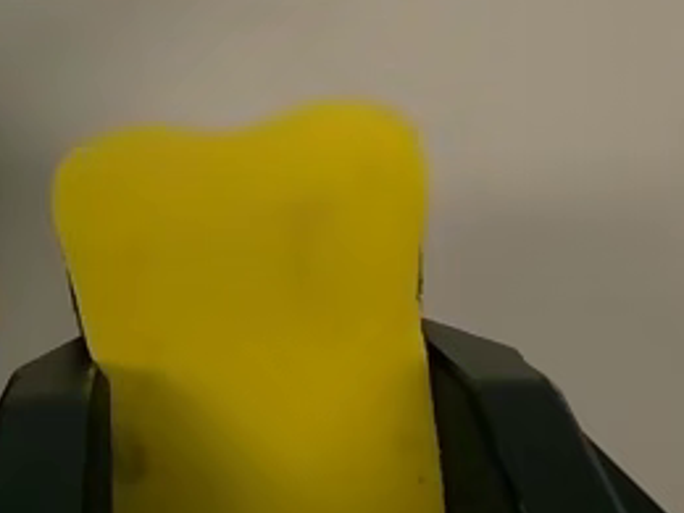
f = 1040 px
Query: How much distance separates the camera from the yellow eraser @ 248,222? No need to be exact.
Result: Approximately 9 cm.
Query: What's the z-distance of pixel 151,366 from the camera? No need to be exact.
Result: I'd say 9 cm.
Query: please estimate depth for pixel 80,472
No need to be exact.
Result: Roughly 7 cm from the viewpoint.
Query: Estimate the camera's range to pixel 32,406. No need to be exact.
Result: Roughly 8 cm from the viewpoint.
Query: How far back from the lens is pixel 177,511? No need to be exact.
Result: Its depth is about 8 cm.
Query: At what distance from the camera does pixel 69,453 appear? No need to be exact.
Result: It's roughly 7 cm from the lens.
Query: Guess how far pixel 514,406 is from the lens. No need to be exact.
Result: Maybe 8 cm.
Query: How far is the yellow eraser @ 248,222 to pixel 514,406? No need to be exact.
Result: Approximately 3 cm.
